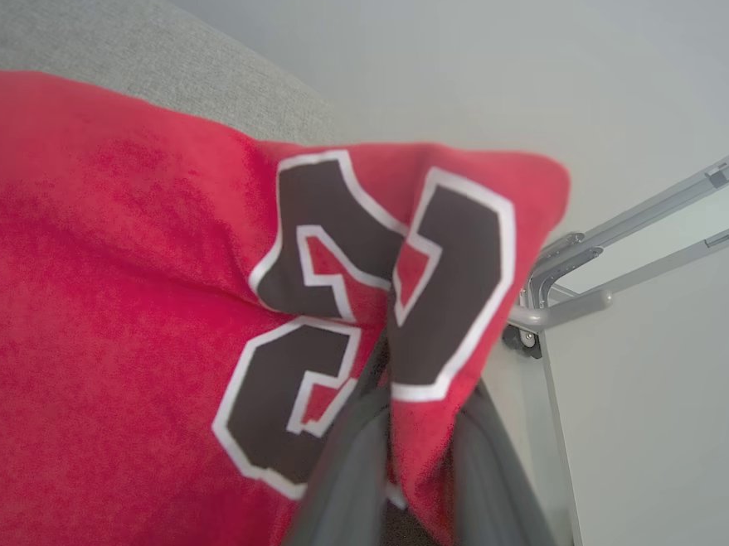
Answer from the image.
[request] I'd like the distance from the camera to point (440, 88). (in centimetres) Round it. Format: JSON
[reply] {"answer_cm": 56}
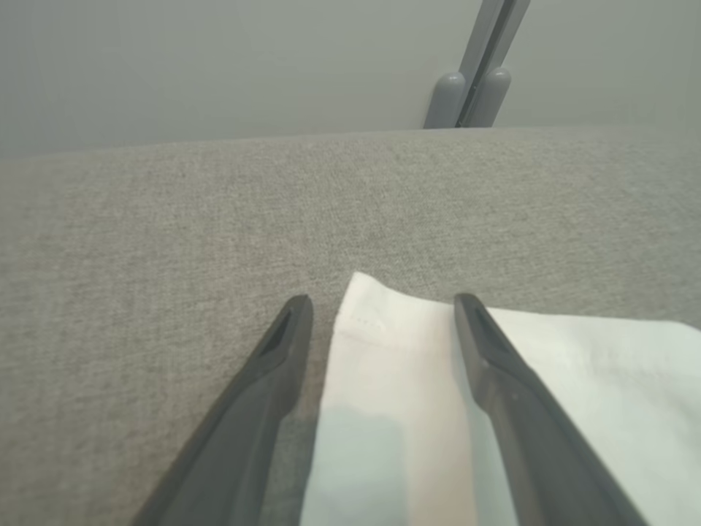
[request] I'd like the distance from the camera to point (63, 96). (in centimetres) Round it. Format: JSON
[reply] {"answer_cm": 36}
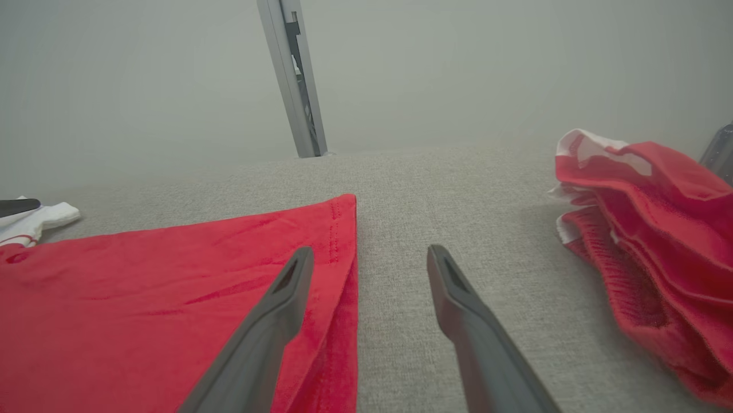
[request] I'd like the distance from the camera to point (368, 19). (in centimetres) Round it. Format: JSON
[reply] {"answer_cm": 50}
